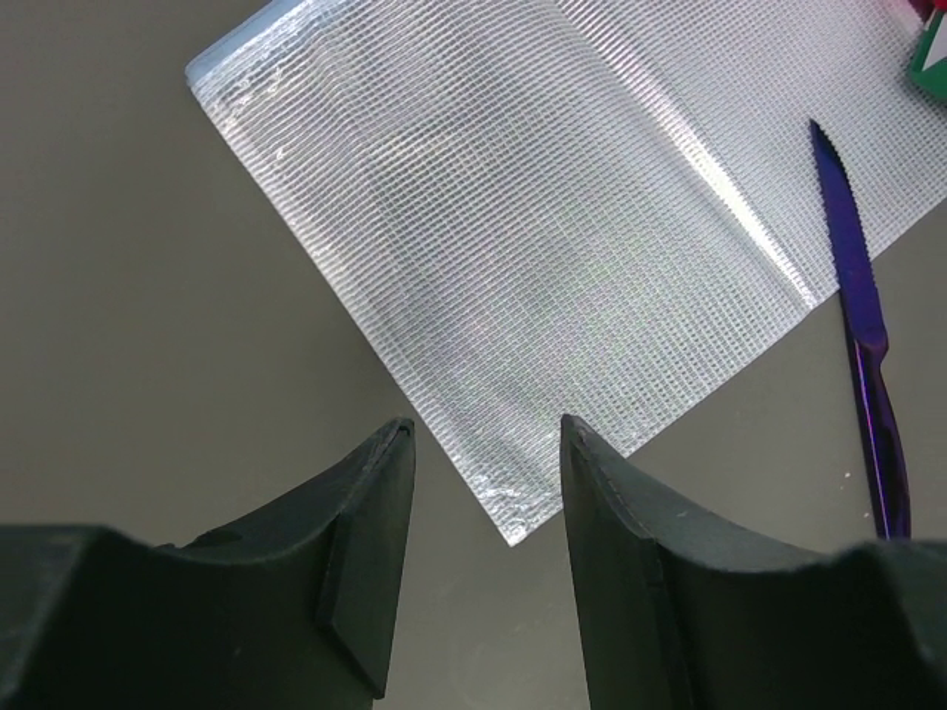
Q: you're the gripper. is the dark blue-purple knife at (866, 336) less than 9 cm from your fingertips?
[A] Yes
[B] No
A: B
